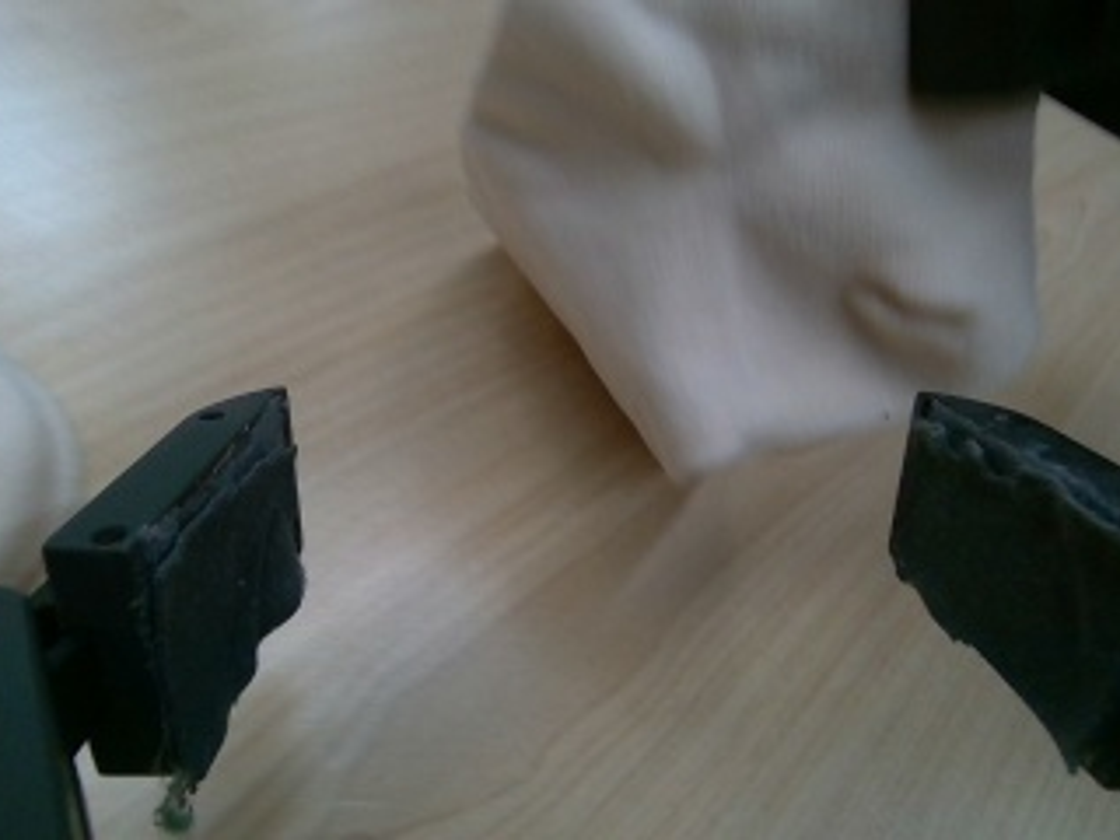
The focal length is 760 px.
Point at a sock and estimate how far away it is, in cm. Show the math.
Location: (761, 222)
Endpoints: (502, 239), (1030, 239)
Size in pixels = 1030 − 502 = 528 px
Actual size ≈ 9.3 cm
Distance = focal length × actual size ÷ size in pixels = 760 × 9.3 ÷ 528 = 13.4 cm
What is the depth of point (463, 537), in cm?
14.5
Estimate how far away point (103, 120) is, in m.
0.194
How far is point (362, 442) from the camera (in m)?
0.153
